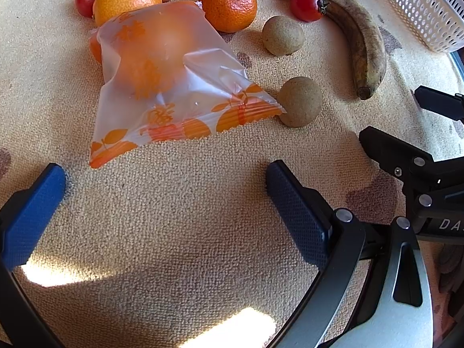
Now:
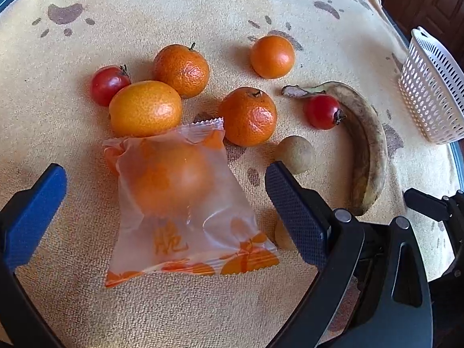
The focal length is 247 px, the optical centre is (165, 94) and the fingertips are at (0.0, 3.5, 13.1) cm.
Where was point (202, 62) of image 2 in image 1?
out of view
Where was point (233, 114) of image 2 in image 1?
out of view
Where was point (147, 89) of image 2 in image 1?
out of view
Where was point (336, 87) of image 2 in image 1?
out of view
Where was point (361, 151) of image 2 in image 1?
[355, 39]
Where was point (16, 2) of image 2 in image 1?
out of view
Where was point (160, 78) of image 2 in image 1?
out of view
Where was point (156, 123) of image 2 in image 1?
[135, 7]
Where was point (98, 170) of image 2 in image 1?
[87, 68]
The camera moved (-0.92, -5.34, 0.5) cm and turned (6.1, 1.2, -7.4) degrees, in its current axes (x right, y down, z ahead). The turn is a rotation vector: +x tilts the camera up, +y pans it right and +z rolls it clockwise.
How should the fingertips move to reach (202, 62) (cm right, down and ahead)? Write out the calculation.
Same point in image 1: out of view, so can't triangulate
Depth by eye ≈ 16.4 cm
Right of the camera = (x - centre x) × depth / focal length = (202 - 165) × 16.4 / 247 = 2.5 cm
Down from the camera = (y - centre y) × depth / focal length = (62 - 94) × 16.4 / 247 = -2.1 cm
Offset = (right, down, depth) - fingertips = (2.5, -2.1, 16.4) - (0.0, 3.5, 13.1) = (2.5, -5.6, 3.3) cm
Would the fingertips close on that exact spot? no
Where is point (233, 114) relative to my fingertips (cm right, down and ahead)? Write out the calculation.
Same point in image 1: out of view, so can't triangulate
Depth by eye ≈ 14.4 cm
Right of the camera = (x - centre x) × depth / focal length = (233 - 165) × 14.4 / 247 = 4.0 cm
Down from the camera = (y - centre y) × depth / focal length = (114 - 94) × 14.4 / 247 = 1.2 cm
Offset = (right, down, depth) - fingertips = (4.0, 1.2, 14.4) - (0.0, 3.5, 13.1) = (4.0, -2.3, 1.3) cm
Would the fingertips close on that exact spot? no
